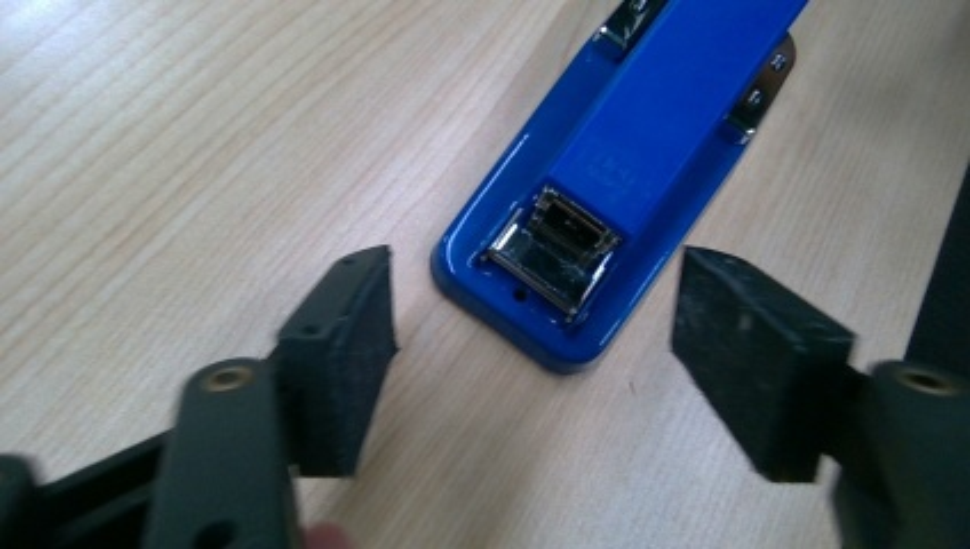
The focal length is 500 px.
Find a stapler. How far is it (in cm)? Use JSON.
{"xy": [641, 149], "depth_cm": 10.2}
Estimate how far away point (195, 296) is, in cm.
11.9
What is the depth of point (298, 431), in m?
0.07
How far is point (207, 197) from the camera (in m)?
0.13
